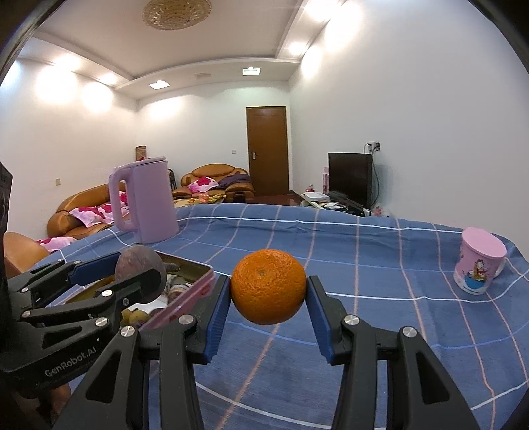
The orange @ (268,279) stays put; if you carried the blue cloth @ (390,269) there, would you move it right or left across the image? left
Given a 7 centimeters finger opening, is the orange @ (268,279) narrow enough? yes
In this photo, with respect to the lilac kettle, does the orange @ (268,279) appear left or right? right
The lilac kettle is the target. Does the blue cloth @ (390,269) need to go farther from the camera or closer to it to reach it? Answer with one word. farther
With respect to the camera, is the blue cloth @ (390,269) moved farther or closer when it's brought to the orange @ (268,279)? closer
